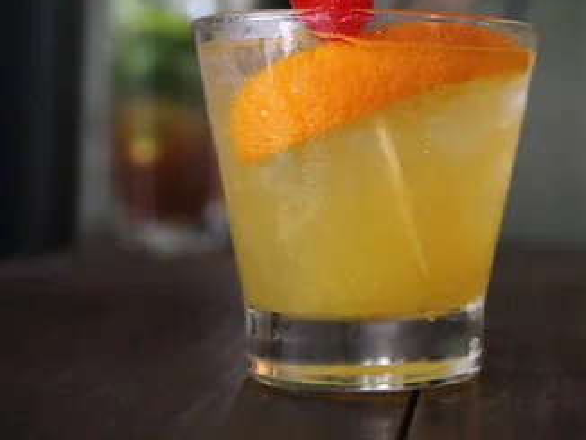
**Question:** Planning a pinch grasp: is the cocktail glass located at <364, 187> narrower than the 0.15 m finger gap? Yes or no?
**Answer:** Yes

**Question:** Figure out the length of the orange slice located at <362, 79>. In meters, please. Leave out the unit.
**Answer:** 0.072

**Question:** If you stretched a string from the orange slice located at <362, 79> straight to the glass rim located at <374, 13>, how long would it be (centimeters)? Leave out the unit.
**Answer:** 1.7

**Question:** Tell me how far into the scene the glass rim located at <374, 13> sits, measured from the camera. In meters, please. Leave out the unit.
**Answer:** 0.427

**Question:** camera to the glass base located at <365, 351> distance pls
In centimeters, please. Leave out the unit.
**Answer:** 42.9

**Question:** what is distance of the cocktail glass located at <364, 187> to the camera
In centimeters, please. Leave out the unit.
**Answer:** 43.6

